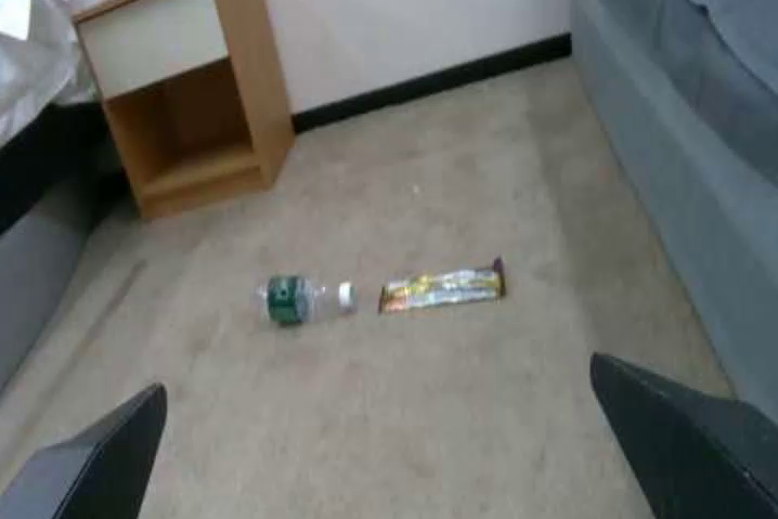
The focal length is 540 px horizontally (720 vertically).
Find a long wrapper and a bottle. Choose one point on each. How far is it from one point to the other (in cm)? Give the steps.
Long wrapper: pixel (469, 285), depth: about 87.0 cm
Bottle: pixel (293, 299), depth: about 91.3 cm
Difference in the image plane: about 29.1 cm
Depth difference = 91.3 - 87.0 = 4.3 cm
Straight-line distance = sqrt(difference in the image plane^2 + depth difference^2) = sqrt(29.1^2 + 4.3^2) = 29.4 cm
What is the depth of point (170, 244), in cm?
134.5
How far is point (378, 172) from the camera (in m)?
1.289
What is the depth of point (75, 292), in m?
1.308
